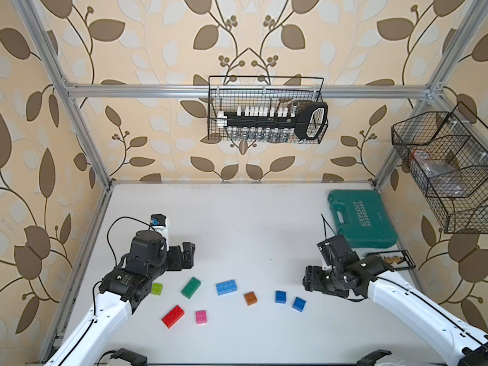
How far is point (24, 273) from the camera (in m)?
0.77
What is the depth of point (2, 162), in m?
0.71
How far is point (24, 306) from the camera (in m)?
0.78
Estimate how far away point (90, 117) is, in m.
1.03
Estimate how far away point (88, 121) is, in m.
1.04
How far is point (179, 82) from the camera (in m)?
0.92
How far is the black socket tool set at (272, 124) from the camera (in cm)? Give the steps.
True size ≈ 10.7 cm
Opposite edges: (272, 106), (272, 141)
Size in the image = 141 - 106 = 35 px
Focal length ≈ 290 px
Depth = focal length * true size / size in the image = 290 * 10.7 / 35 = 88.7 cm
